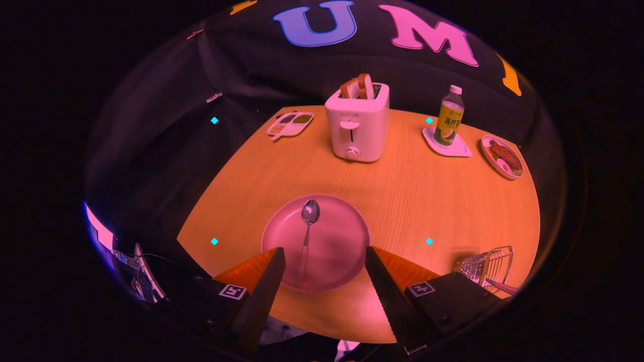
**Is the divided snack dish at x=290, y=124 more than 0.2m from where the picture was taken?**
Yes

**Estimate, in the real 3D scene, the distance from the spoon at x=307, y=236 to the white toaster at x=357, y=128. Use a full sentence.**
The vector from the spoon at x=307, y=236 to the white toaster at x=357, y=128 has a length of 0.259m.

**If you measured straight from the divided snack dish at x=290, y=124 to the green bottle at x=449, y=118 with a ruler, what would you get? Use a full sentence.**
Taking depth into account, the divided snack dish at x=290, y=124 and the green bottle at x=449, y=118 are 0.520m apart.

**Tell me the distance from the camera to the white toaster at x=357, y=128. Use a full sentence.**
Seen from the camera, the white toaster at x=357, y=128 lies at a depth of 0.307m.

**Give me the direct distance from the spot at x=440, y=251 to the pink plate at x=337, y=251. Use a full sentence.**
The segment joining the spot at x=440, y=251 and the pink plate at x=337, y=251 has a length of 0.194m.

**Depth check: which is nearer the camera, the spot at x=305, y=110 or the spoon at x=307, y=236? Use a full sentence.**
The nearer to the camera, of the spot at x=305, y=110 and the spoon at x=307, y=236, is the spoon at x=307, y=236.

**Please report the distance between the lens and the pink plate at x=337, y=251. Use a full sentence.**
The depth of the pink plate at x=337, y=251 is 0.268m.

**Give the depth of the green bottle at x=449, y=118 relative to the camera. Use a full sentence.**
Looking through the camera, the green bottle at x=449, y=118 is about 0.284m away.

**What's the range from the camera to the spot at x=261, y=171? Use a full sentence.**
The spot at x=261, y=171 has a depth from the camera of 0.443m.

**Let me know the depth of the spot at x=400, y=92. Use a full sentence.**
The estimated depth of the spot at x=400, y=92 from the camera is 0.500m.

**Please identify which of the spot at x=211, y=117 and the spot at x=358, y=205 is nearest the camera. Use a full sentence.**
Of the spot at x=358, y=205 and the spot at x=211, y=117, the one nearer the lens is the spot at x=358, y=205.

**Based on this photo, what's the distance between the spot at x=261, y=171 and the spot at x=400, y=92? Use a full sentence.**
distance from the spot at x=261, y=171 to the spot at x=400, y=92 is roughly 0.615m

